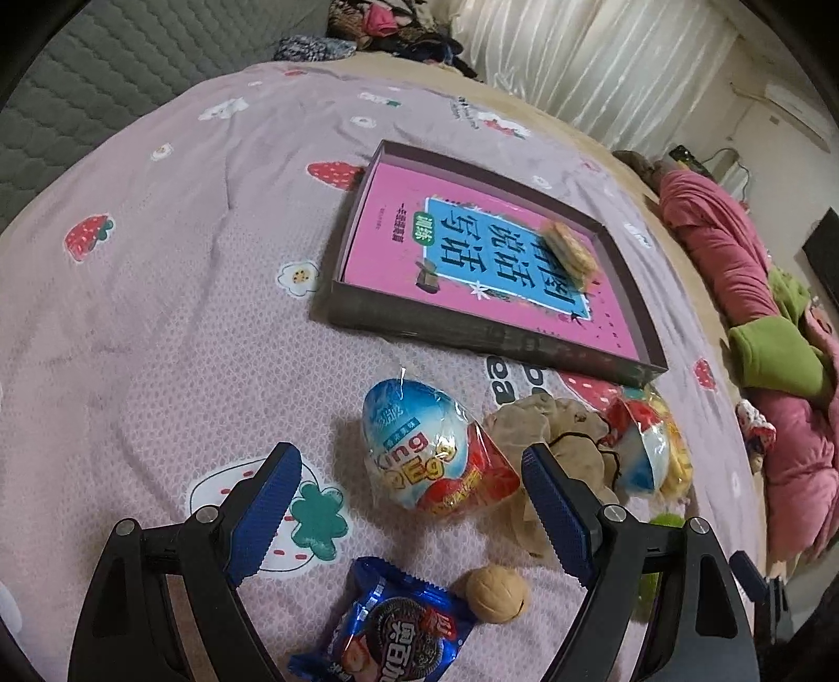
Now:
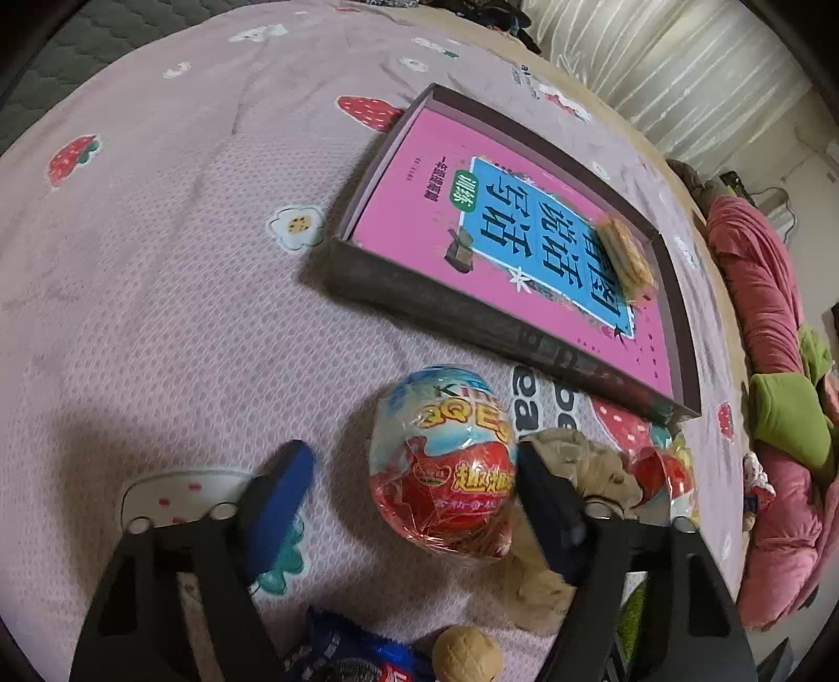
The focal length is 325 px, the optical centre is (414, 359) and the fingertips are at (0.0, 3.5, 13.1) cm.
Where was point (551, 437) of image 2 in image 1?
[527, 404]
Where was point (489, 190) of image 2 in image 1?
[444, 224]
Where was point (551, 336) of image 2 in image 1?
[514, 329]
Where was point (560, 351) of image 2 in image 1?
[524, 340]
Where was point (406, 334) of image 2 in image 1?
[397, 346]
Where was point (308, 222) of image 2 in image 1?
[307, 274]
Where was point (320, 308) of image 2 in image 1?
[328, 336]
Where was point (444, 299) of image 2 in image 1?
[421, 315]
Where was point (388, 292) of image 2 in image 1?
[377, 316]
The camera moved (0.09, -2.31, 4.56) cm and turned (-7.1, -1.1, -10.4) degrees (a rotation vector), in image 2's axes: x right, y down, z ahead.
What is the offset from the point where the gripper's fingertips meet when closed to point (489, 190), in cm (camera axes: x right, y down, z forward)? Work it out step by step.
In image 1: (444, 224)
Lens distortion: too large to triangulate
Estimated depth ≈ 21.9 cm
Right of the camera ≈ 5.7 cm
Down from the camera ≈ -12.9 cm
From the fingertips = (right, down, depth) - fingertips = (5.7, -12.9, 21.9) - (0.0, 3.5, 13.1) = (5.7, -16.4, 8.8) cm
Between the fingers? no
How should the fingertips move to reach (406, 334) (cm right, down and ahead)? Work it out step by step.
In image 1: (397, 346)
Lens distortion: small
With the camera's turn undone = (397, 346) rotated by (7.1, 1.1, 10.4) degrees = (409, 303)
Disparity in y = 303 - 334 = -31 px
Pixels from centre = 303 - 359 = -56 px
Depth = (focal length × move down - pixels from centre × move ahead) / disparity = (325 × (-2.31) - (-56) × 4.56) / (-31) = (-750.75 - (-255.36)) / (-31) = -495.39 / (-31) = 16.0 cm
Right of the camera = (x - centre x) × depth / focal length = (406 - 414) × 16.0 / 325 = -0.4 cm
Down from the camera = (y - centre y) × depth / focal length = (334 - 359) × 16.0 / 325 = -1.2 cm
From the fingertips = (right, down, depth) - fingertips = (-0.4, -1.2, 16.0) - (0.0, 3.5, 13.1) = (-0.4, -4.7, 2.9) cm
Between the fingers? no
